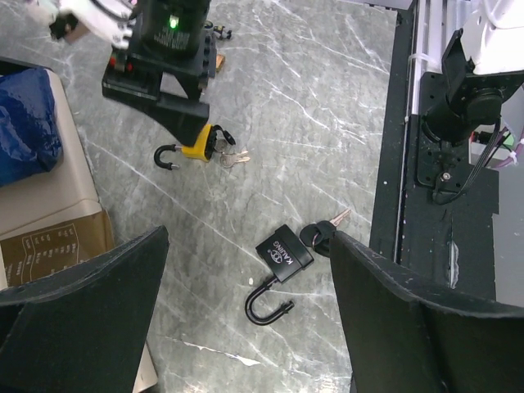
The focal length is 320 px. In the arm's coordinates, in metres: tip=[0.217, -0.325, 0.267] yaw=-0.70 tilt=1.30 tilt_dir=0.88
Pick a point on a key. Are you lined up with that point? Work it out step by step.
Key: at (228, 160)
Spot straight below the gripper: (256, 298)
Offset right in the picture: about -0.045 m
Offset up in the picture: about 0.185 m
Picture right, in the arm's axes = (cos(yaw), sin(yaw)) = (cos(-0.70), sin(-0.70)) = (0.765, -0.644)
Picture up, in the arm's axes = (-sin(yaw), cos(yaw)) = (0.644, 0.765)
Move = offset right * picture right + offset up * picture up = -0.045 * (0.765, -0.644) + 0.185 * (0.644, 0.765) = (0.085, 0.171) m
Goal = tip + move = (0.217, -0.325) + (0.085, 0.171) = (0.302, -0.154) m
Length of the move = sqrt(0.085^2 + 0.171^2) = 0.191 m
Lined up (within 0.02 m)? 0.191 >= 0.02, so no
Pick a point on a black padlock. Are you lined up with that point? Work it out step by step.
Black padlock: at (282, 250)
Spot straight below the gripper: (256, 298)
Offset right in the picture: about 0.029 m
Offset up in the picture: about 0.053 m
Picture right, in the arm's axes = (cos(yaw), sin(yaw)) = (cos(-0.70), sin(-0.70)) = (0.765, -0.644)
Picture up, in the arm's axes = (-sin(yaw), cos(yaw)) = (0.644, 0.765)
Move = offset right * picture right + offset up * picture up = 0.029 * (0.765, -0.644) + 0.053 * (0.644, 0.765) = (0.056, 0.022) m
Goal = tip + move = (0.217, -0.325) + (0.056, 0.022) = (0.273, -0.303) m
Length of the move = sqrt(0.056^2 + 0.022^2) = 0.060 m
Lined up (within 0.02 m)? 0.060 >= 0.02, so no
